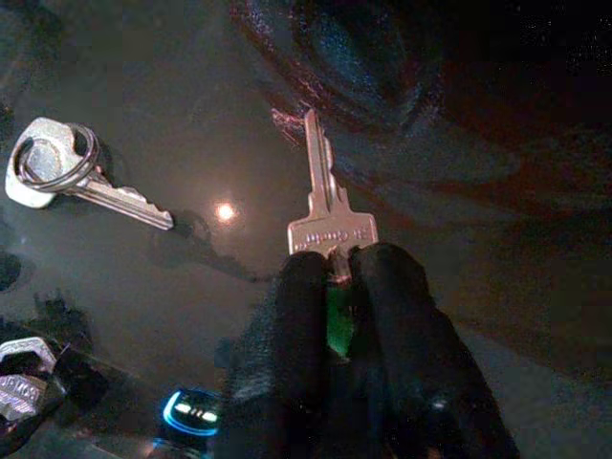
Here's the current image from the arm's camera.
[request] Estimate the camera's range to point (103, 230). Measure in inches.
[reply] About 5.3 in
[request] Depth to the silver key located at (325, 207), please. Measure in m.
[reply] About 0.114 m
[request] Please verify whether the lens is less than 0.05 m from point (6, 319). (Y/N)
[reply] N
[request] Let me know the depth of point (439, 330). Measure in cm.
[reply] About 6.5 cm
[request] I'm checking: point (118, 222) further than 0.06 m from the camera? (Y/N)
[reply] Y
